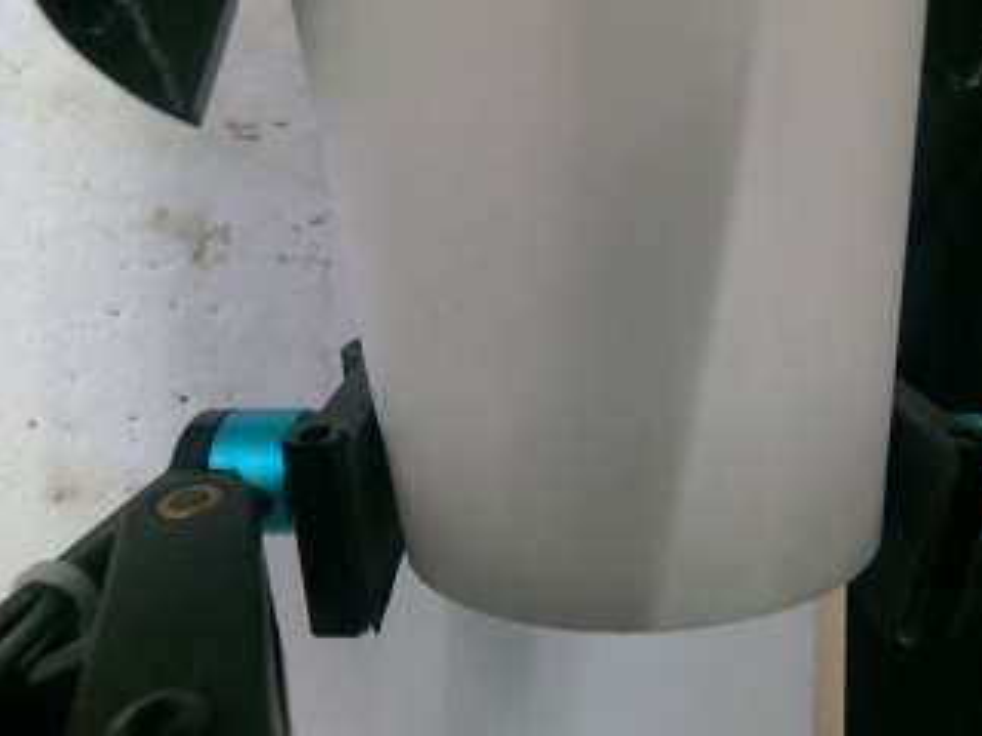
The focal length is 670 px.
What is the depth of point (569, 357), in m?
0.061
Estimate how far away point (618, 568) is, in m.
0.066
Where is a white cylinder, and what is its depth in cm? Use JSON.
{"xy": [618, 164], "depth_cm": 5.5}
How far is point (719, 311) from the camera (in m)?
0.059
